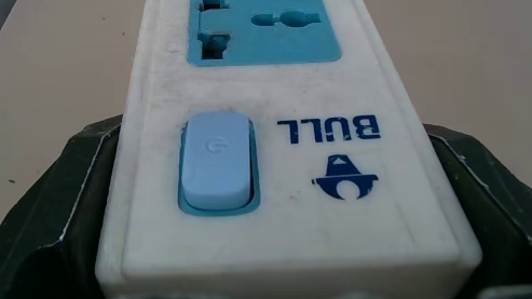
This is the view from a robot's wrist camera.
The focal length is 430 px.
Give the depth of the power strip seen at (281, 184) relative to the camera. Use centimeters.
6.7 cm.

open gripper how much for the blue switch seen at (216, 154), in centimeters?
1.1 cm.

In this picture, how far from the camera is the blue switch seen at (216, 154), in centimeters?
6.6 cm.

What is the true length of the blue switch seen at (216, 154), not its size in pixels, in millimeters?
16 mm.

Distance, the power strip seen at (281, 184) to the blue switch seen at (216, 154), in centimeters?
1.1 cm.

